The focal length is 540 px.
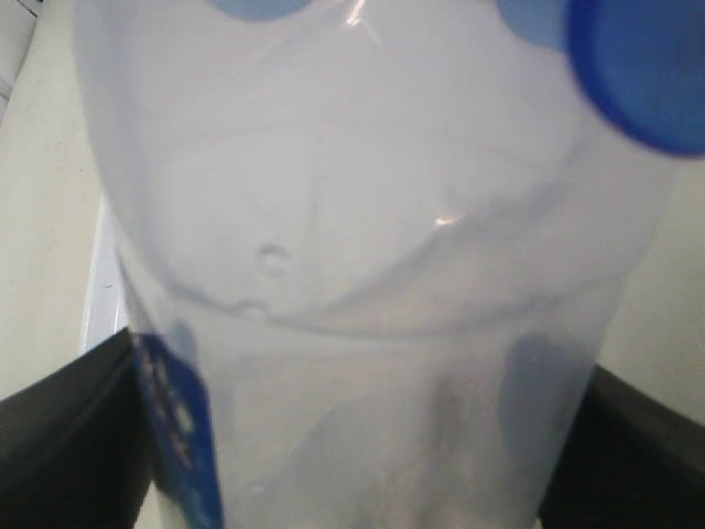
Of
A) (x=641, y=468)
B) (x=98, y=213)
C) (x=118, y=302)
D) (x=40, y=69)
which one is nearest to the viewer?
(x=641, y=468)

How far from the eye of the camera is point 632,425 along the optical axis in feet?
0.25

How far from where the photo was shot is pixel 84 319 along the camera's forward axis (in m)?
0.31

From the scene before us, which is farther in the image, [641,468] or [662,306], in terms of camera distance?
[662,306]

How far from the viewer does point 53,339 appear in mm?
316

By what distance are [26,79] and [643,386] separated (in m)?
0.67

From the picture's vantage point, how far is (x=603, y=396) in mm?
84

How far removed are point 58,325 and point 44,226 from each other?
0.363 ft

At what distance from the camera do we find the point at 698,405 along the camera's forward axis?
0.13 m

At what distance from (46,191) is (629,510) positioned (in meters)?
0.45

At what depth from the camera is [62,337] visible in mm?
312

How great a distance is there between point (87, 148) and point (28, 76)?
272mm

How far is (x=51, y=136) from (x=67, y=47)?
5.98 inches

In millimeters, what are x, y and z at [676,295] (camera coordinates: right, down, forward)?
(86, 15, 144)

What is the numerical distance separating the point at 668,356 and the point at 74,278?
1.046 ft

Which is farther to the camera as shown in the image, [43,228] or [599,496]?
[43,228]

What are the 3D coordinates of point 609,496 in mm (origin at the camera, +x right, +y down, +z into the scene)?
(38, 38, 81)

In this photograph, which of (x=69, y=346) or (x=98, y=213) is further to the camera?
(x=98, y=213)

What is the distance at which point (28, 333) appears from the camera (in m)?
0.34

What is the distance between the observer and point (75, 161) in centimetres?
42.2

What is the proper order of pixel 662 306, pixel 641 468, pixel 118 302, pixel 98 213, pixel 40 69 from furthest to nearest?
pixel 40 69, pixel 98 213, pixel 118 302, pixel 662 306, pixel 641 468

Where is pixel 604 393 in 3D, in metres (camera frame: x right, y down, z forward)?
(0.039, 0.024, 0.084)

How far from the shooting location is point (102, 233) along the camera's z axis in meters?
0.34
